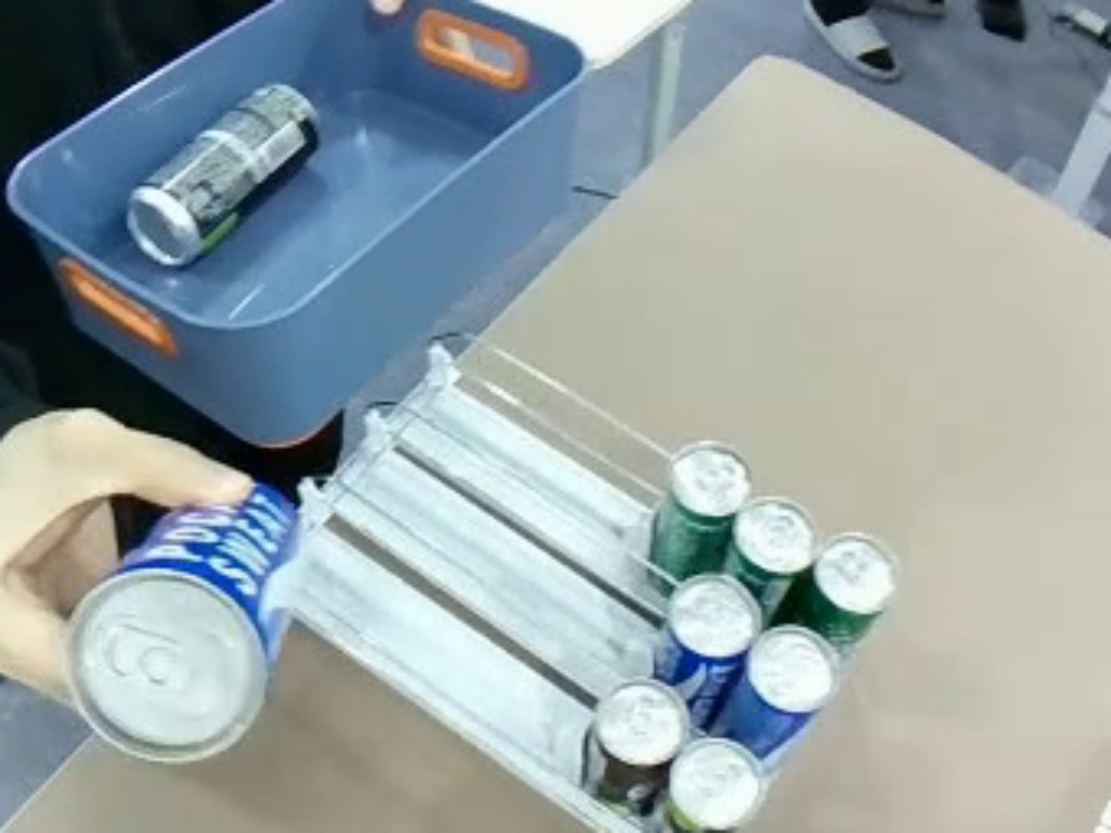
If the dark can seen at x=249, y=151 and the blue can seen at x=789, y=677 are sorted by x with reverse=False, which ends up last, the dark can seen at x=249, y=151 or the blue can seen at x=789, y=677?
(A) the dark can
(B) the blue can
(B)
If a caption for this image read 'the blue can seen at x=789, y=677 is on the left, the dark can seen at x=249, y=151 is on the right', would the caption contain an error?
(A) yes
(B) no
(A)
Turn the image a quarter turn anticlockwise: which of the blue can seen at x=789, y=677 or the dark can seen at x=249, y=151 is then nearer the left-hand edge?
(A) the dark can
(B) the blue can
(A)
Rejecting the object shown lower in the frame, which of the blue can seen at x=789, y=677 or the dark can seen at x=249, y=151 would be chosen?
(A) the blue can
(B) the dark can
(B)
